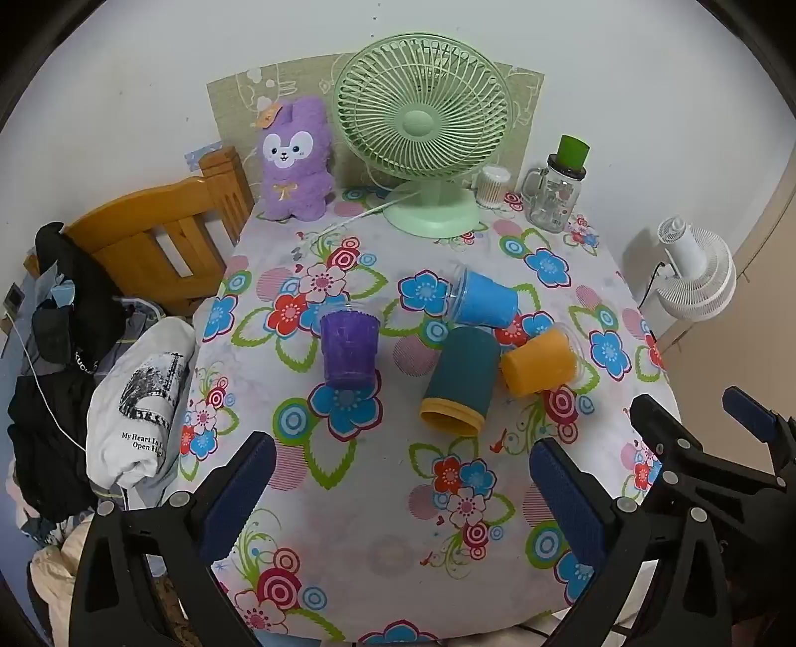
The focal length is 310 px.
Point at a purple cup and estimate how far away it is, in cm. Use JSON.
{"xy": [348, 351], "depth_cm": 30.8}
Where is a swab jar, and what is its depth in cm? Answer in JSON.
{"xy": [493, 187], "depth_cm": 49.1}
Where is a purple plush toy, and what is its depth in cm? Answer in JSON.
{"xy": [294, 160], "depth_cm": 40.8}
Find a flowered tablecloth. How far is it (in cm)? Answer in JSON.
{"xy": [378, 498], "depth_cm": 28.5}
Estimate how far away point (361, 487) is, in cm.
29.1
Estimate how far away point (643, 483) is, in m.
0.28
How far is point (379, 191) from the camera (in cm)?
54.7
